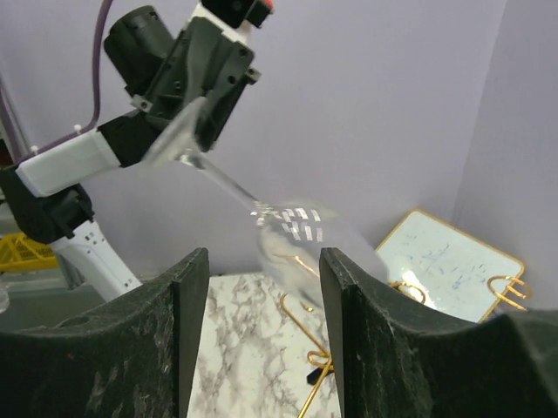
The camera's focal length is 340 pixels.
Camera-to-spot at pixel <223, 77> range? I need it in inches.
11.4
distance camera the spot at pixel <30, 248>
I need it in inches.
85.4
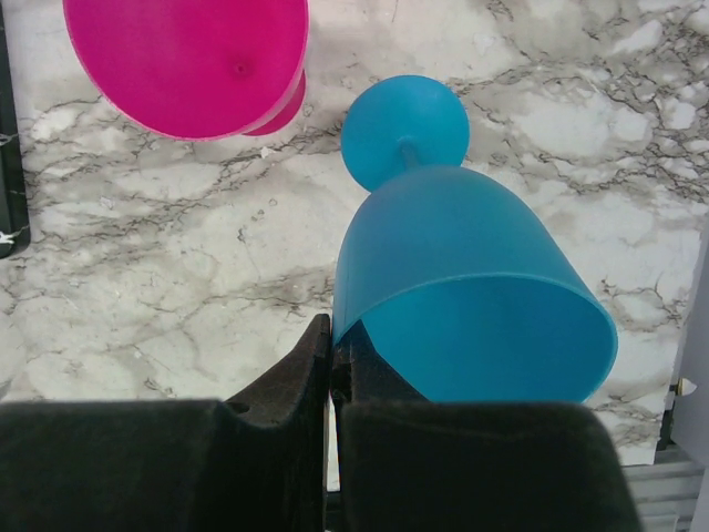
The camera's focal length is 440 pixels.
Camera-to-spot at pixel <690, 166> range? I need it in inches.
14.2
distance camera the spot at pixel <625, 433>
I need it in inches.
17.0
